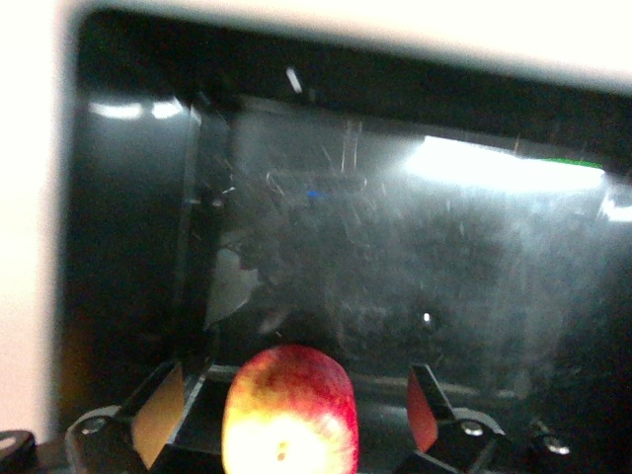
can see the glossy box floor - yes
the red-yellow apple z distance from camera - 6.7 in
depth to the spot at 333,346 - 9.2 in
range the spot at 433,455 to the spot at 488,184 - 6.6 in
